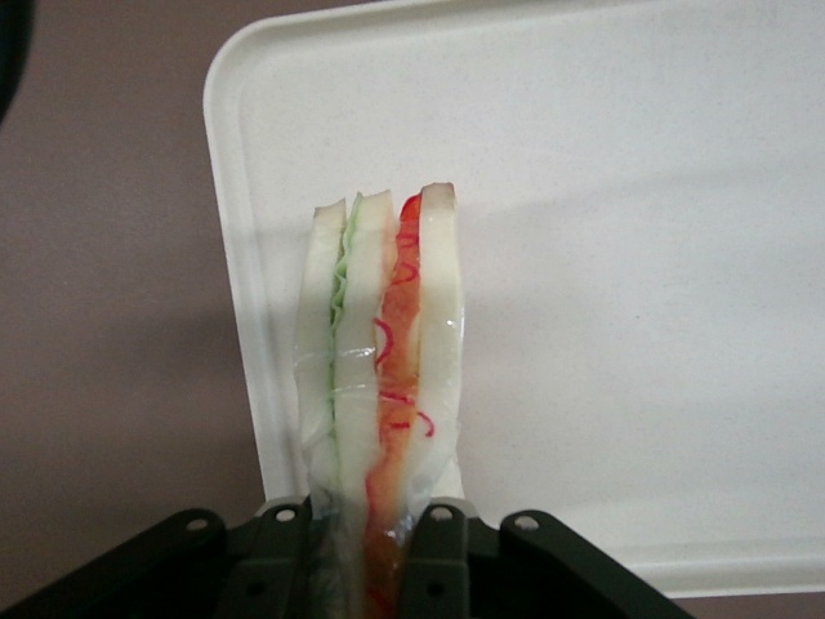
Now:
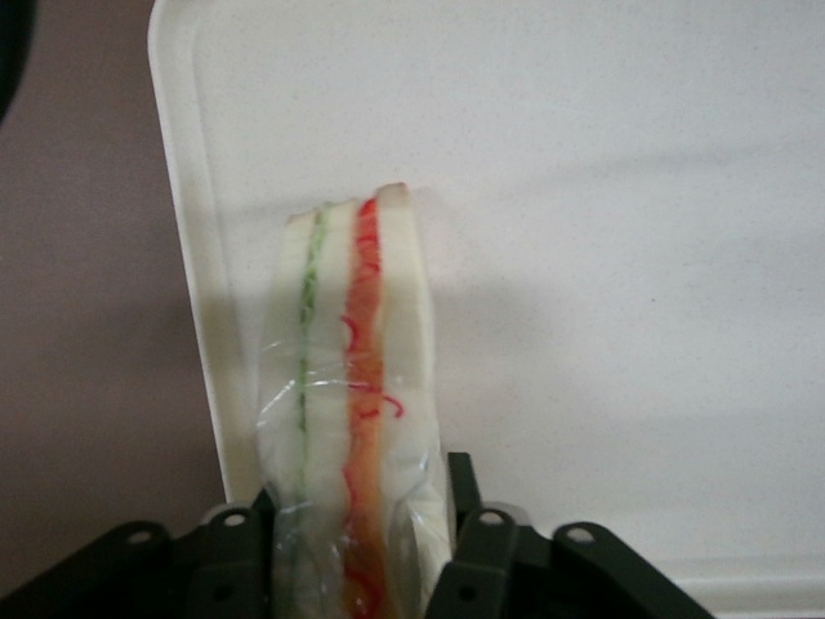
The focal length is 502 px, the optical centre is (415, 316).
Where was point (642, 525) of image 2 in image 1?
[632, 514]
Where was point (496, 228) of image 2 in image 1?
[501, 255]
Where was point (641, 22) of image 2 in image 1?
[622, 81]
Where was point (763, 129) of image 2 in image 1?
[728, 171]
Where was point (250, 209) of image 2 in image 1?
[287, 240]
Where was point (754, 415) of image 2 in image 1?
[727, 416]
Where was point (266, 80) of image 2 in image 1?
[302, 130]
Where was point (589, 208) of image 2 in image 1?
[581, 237]
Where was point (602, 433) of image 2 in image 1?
[595, 433]
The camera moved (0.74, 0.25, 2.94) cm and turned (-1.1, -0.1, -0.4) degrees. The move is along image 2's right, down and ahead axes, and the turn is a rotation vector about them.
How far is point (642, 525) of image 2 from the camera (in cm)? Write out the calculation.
Same point in image 1: (632, 514)
Lens distortion: small
With the camera's turn undone = (632, 514) rotated by (1.1, 0.1, 0.4) degrees = (630, 505)
Parallax in y = 505 − 525 = -20 px
Pixels from centre = 505 − 316 = 189 px
Depth = (focal length × move down − pixels from centre × move ahead) / parallax = (502 × 0.25 − 189 × 2.94) / (-20) = (125.5 − 555.66) / (-20) = -430.16 / (-20) = 21.5 cm
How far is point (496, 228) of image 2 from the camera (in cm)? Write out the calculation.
Same point in image 1: (501, 255)
Lens distortion: small
With the camera's turn undone = (501, 255) rotated by (1.1, 0.1, 0.4) degrees = (503, 246)
Parallax in y = 246 − 228 = 18 px
Pixels from centre = 246 − 316 = -70 px
Depth = (focal length × move down − pixels from centre × move ahead) / parallax = (502 × 0.25 − (-70) × 2.94) / 18 = (125.5 − (-205.8)) / 18 = 331.3 / 18 = 18.4 cm
